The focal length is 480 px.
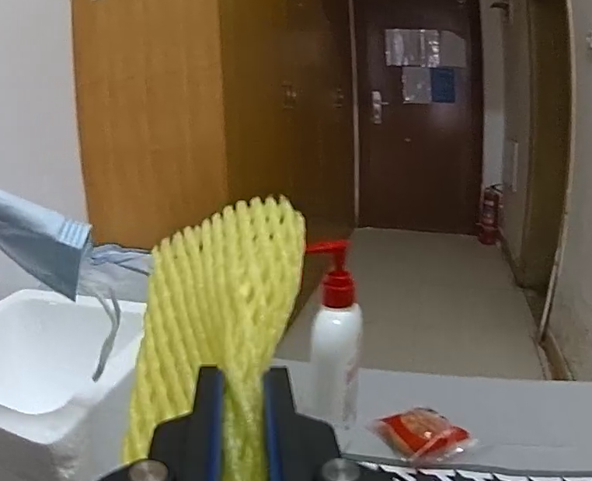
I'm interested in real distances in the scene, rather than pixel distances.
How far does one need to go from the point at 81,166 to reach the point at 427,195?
9.409 feet

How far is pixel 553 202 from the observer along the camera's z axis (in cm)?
247.2

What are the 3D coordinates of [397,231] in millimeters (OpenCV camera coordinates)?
(846, -80, 3911)

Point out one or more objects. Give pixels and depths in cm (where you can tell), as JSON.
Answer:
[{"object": "foam box", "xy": [30, 357], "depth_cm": 36.9}, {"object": "red packet", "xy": [421, 427], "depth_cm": 41.4}, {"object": "yellow foam net sleeve", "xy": [218, 296]}]

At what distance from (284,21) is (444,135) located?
2.08 metres

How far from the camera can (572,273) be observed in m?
1.72

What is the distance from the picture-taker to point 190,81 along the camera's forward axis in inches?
55.82

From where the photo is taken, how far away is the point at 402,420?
0.43 meters

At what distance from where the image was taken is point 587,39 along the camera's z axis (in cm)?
144.8

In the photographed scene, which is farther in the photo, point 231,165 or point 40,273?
point 231,165

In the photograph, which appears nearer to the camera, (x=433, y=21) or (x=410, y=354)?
(x=410, y=354)

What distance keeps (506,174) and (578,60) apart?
177.9 cm

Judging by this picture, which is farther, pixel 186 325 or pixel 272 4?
pixel 272 4

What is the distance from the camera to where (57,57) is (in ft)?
4.67

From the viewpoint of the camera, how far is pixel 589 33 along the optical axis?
1.43 m

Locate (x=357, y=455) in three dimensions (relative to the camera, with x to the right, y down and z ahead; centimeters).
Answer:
(6.2, 20.0, 41.2)

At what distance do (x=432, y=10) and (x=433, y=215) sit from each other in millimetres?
1672

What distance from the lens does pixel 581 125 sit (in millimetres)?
1628
